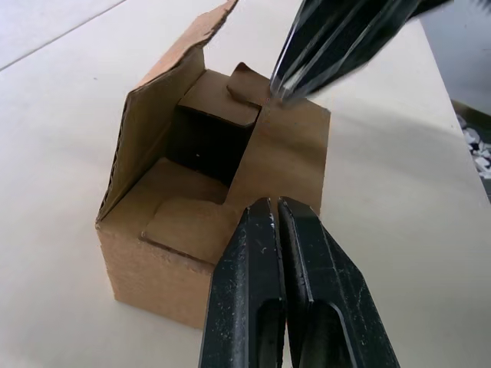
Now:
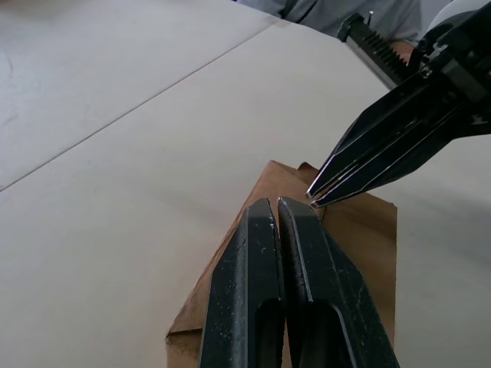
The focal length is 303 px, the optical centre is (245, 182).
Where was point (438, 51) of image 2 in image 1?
out of view
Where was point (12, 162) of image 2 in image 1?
out of view
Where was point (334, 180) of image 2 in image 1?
moved
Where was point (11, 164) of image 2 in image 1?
out of view
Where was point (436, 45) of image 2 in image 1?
out of view
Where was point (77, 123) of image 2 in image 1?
out of view
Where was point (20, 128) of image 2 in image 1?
out of view
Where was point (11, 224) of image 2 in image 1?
out of view
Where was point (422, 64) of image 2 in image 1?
out of view
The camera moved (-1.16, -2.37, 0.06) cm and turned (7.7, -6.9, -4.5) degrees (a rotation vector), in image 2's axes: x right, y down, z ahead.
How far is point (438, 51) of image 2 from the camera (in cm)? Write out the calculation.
Same point in image 1: out of view, so can't triangulate
Estimated depth ≈ 11.7 cm
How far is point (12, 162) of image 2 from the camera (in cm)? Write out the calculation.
Same point in image 1: out of view, so can't triangulate
Estimated depth ≈ 21.0 cm
